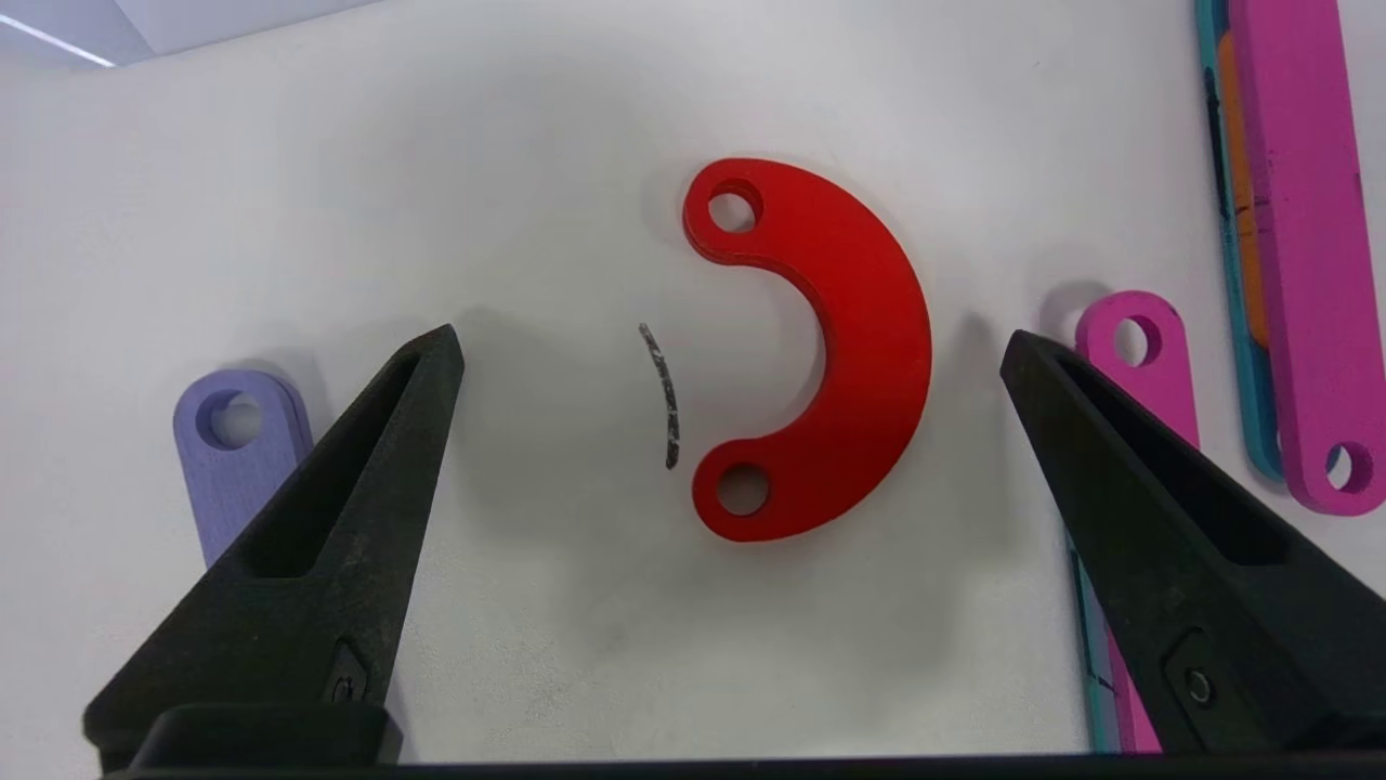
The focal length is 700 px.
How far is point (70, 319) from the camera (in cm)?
12.4
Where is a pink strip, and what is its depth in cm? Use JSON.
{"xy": [1286, 34], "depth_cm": 13.3}
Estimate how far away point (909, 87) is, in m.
0.139
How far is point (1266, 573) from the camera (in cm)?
7.1
